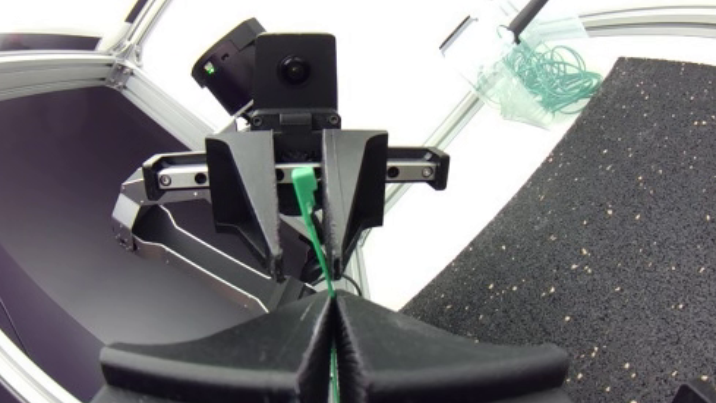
Is it the case that the point at 387,84 lies farther from the camera than the point at 478,216? Write 1 for yes and 0 for no.
1

how far is the point at 478,147 from the point at 478,216 in real life
Measure in cm. Round it.
It's about 20 centimeters.

how far apart the point at 511,75 and the point at 407,311
Measure in cm. Round it.
Straight line: 35 centimeters.

Give me the depth of the point at 511,75. Measure in cm. Round it.
I'd estimate 38 centimeters.

I want to know how far the point at 387,84 is from the point at 444,79. Measure in cm. Round it.
It's about 14 centimeters.

